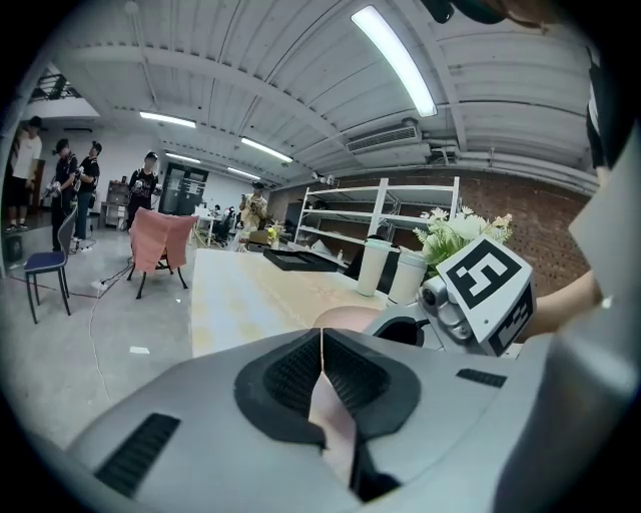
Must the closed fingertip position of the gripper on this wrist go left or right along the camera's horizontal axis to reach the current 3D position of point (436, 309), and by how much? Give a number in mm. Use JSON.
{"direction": "right", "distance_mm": 104}

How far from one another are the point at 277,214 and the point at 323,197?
2.623 metres

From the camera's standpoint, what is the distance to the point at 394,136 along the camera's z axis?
179.9 cm

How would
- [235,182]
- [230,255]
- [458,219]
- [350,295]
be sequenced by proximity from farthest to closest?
[235,182], [230,255], [350,295], [458,219]

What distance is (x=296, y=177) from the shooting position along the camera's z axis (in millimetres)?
5020

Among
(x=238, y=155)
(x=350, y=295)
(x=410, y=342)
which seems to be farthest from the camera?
(x=238, y=155)

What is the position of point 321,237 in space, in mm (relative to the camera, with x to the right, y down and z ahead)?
(6, -415, 3638)

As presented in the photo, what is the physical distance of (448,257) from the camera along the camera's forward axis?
0.944ft

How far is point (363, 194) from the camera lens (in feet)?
8.483

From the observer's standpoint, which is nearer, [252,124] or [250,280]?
[250,280]

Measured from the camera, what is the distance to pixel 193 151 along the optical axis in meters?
3.613

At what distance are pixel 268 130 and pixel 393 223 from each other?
3222mm

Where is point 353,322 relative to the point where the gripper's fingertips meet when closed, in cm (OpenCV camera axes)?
(5.6, 8.0, 17.2)

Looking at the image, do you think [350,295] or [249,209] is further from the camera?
[249,209]

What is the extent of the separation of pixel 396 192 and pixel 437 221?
7.014 feet

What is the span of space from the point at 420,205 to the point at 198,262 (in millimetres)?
2797

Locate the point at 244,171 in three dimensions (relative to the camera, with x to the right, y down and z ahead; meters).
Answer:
(-2.776, -3.054, 4.802)

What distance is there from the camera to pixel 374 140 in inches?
81.44

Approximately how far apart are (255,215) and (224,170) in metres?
4.152

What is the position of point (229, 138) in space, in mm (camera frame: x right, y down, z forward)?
(-2264, -2905, 2884)

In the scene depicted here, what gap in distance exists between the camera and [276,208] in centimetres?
561.8

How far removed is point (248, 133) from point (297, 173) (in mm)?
2250

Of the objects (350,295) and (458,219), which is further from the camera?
(350,295)

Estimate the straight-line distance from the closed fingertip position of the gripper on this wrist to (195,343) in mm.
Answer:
172

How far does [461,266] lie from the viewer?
11.2 cm

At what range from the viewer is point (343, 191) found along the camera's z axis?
106.34 inches

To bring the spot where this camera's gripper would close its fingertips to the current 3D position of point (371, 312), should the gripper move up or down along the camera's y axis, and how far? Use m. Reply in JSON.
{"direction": "down", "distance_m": 0.071}
